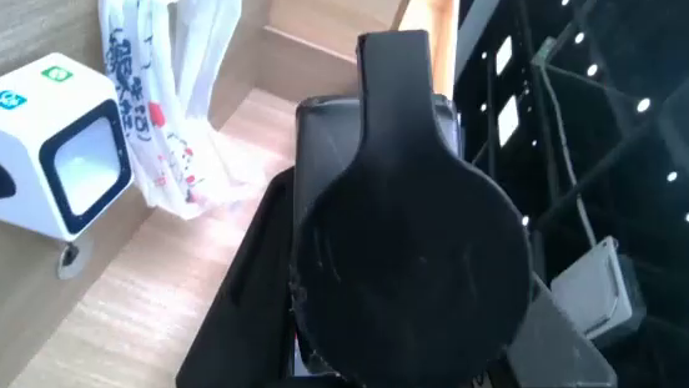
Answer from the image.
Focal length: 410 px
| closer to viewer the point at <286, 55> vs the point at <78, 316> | the point at <78, 316> |
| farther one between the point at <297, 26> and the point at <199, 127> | the point at <297, 26> |
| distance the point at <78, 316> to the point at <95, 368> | 6.6 cm |
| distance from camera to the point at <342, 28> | 78.2 cm |
